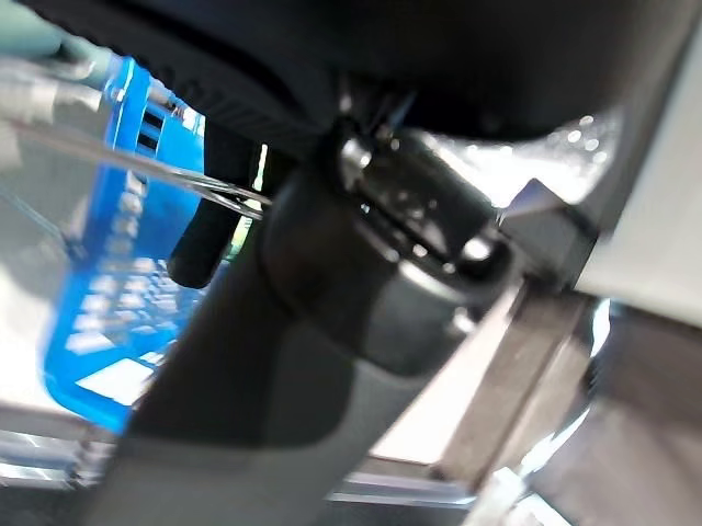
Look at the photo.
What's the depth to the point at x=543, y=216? Close to 62.3 centimeters.
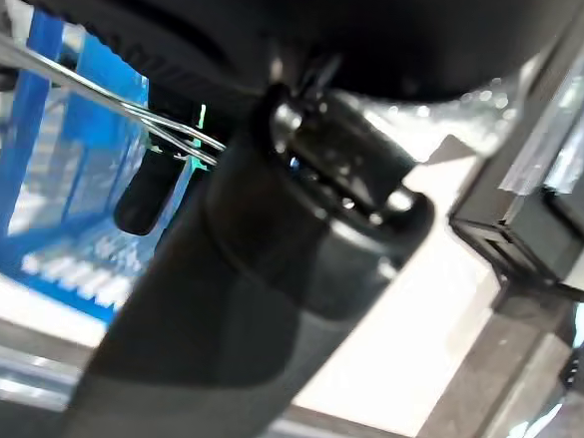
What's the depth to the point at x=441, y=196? Close to 70.8 centimeters.
